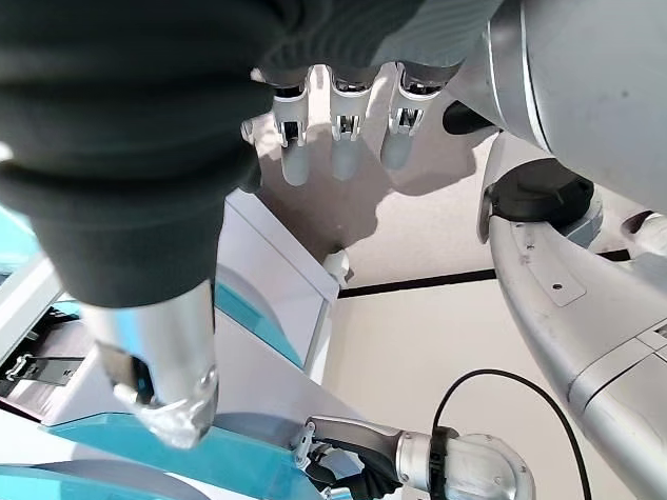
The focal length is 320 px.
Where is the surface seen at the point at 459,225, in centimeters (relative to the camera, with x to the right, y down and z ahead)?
(33.2, -6.4, 86.5)

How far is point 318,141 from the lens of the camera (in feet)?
2.524

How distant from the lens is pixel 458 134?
67.8 centimetres

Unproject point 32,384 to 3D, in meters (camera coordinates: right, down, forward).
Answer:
(-0.345, 0.154, 0.362)

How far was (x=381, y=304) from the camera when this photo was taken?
3.459ft

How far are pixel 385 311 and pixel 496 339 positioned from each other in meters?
0.329

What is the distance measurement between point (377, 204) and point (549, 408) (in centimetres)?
58.3

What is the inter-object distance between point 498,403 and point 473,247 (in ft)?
1.296

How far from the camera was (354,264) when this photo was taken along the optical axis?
41.85 inches

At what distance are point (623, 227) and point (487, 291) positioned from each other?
1.062 ft

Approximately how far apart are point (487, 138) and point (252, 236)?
0.529m

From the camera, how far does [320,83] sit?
673 mm

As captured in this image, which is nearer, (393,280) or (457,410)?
(457,410)

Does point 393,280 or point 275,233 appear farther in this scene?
point 393,280

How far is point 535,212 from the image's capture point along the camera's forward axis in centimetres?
33.6

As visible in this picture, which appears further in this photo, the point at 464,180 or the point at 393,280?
the point at 393,280

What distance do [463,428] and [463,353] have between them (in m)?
0.177

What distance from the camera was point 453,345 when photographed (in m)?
0.847

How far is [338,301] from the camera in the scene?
116.4cm

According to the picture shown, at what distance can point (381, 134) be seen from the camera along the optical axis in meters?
0.725

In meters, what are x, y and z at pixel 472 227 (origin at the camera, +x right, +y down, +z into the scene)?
(0.364, -0.058, 0.863)
